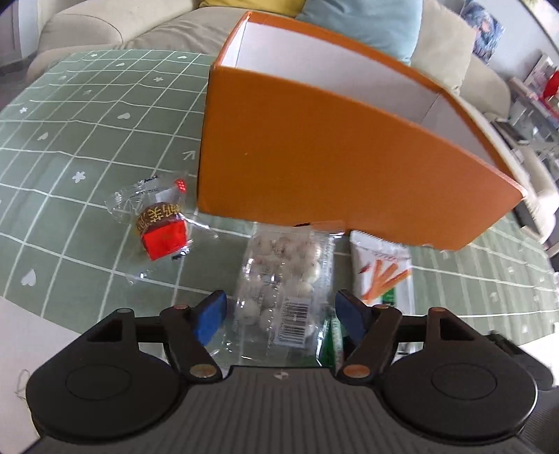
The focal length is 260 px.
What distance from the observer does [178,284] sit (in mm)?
158

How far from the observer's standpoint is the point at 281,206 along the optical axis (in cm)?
18.5

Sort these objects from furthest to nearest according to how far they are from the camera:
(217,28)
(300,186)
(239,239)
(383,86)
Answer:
1. (217,28)
2. (383,86)
3. (239,239)
4. (300,186)

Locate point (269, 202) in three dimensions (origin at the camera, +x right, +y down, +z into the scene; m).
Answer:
(-0.008, -0.021, 0.181)

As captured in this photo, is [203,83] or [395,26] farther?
[395,26]

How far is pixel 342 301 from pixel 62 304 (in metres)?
0.177

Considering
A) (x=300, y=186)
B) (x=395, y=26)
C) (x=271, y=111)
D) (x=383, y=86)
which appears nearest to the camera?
(x=271, y=111)

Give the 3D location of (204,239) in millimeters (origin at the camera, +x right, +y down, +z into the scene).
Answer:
(-54, 4, 181)

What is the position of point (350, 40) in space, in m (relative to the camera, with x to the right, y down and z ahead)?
(0.084, -0.232, 0.243)

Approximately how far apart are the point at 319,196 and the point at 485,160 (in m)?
0.222

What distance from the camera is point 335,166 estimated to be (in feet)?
0.499

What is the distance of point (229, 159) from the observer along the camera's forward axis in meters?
0.147

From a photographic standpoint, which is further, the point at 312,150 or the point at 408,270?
the point at 408,270

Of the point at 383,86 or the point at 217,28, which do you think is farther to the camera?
the point at 217,28

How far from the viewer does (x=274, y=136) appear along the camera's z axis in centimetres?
13.3

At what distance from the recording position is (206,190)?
0.169 m

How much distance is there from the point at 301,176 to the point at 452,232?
174mm

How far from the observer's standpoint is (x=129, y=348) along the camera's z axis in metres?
0.063

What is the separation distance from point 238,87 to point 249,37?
20.8cm

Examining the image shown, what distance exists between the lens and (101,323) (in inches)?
2.92

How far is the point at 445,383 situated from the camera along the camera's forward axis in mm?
47

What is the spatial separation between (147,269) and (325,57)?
0.985 feet
